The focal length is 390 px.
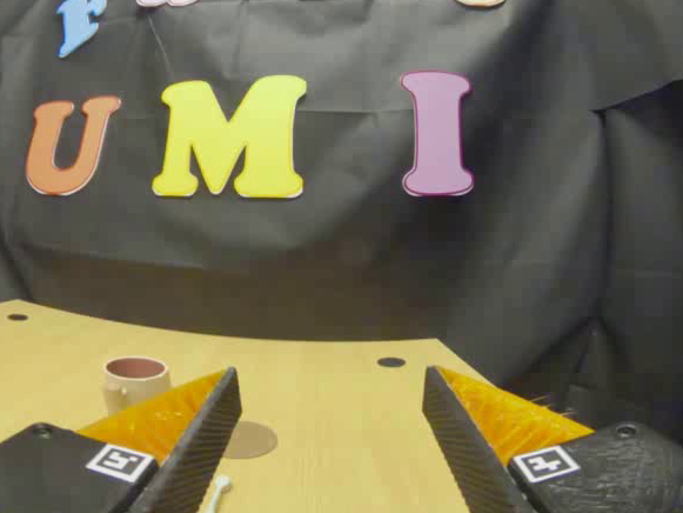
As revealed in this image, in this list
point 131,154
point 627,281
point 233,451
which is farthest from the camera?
point 131,154

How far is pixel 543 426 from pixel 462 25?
983 millimetres

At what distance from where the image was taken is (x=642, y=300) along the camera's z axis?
0.614 meters

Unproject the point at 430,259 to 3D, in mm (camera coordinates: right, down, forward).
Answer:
(187, 10, 778)

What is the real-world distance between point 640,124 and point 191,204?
3.369 feet

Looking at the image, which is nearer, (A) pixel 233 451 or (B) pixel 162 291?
(A) pixel 233 451

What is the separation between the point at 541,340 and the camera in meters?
0.758

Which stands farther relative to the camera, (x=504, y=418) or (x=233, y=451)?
(x=233, y=451)

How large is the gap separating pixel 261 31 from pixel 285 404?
0.930 meters

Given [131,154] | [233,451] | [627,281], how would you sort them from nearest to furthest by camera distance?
[233,451] → [627,281] → [131,154]

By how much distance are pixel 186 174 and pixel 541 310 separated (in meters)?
0.861

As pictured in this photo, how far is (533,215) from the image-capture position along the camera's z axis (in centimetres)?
74.8

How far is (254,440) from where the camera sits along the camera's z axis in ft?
1.307

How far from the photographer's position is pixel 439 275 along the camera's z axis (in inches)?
30.91

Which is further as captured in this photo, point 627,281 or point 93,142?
point 93,142

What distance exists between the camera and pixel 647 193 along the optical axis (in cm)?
59.7

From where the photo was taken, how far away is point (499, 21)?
0.714m

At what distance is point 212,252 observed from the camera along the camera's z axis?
0.772 meters

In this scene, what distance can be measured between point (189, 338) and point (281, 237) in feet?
1.066

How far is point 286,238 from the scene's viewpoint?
0.766m

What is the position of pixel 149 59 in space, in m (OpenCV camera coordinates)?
(-0.516, -0.573, 0.775)

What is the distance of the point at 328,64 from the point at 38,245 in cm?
92.4

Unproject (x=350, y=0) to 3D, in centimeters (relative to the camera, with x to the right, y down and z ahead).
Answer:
(2.7, -73.9, 76.0)
